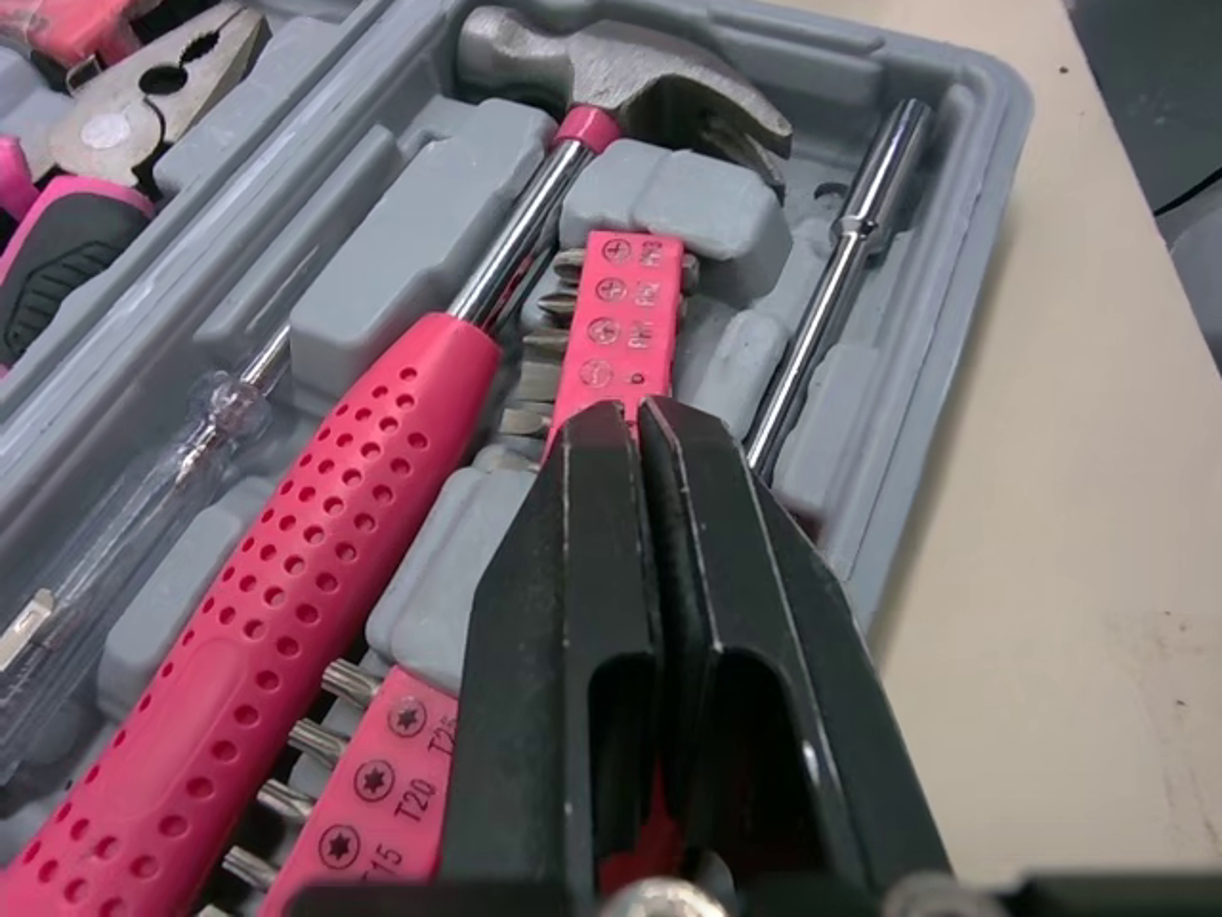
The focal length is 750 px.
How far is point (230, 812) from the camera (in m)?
0.093
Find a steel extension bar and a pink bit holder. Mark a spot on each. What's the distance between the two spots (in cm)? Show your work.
Steel extension bar: pixel (842, 287), depth ~ 12.8 cm
Pink bit holder: pixel (623, 318), depth ~ 11.9 cm
Offset in the image plane ~ 3.9 cm
Depth offset = 12.8 - 11.9 = 0.9 cm
Straight-line distance = sqrt(offset in the image plane**2 + depth offset**2) = sqrt(3.9**2 + 0.9**2) = 4.0 cm
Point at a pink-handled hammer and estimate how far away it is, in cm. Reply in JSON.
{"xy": [325, 556], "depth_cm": 10.5}
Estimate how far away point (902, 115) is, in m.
0.144
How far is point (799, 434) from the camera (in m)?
0.114
